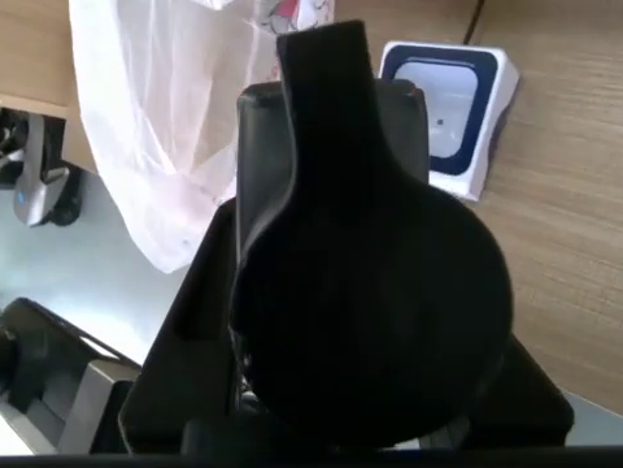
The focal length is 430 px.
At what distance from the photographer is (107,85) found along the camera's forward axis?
358 millimetres

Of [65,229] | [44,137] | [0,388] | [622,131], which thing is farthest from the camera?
[65,229]

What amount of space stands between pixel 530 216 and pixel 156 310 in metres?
1.61

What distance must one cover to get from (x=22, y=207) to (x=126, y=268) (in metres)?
0.51

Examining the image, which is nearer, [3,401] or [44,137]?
[3,401]

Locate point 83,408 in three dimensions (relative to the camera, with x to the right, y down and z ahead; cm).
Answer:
(-25.6, 19.7, 45.5)

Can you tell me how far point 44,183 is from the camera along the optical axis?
167.2 cm

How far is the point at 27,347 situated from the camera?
506 millimetres

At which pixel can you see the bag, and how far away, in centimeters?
(166, 130), 47.5 centimeters

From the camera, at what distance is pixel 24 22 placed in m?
0.61

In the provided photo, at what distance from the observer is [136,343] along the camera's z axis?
1772mm

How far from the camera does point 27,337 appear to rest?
1.677ft

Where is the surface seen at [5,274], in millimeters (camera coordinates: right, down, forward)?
(-1798, 241, 2336)

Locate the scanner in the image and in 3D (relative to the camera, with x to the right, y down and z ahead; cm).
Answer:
[445,111], at (10.2, -9.4, 33.1)

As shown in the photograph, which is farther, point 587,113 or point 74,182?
point 74,182

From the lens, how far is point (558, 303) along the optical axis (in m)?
0.36

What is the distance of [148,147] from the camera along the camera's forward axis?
0.42 meters

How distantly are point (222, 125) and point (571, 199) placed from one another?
0.36 m

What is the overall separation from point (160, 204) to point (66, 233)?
6.359 feet
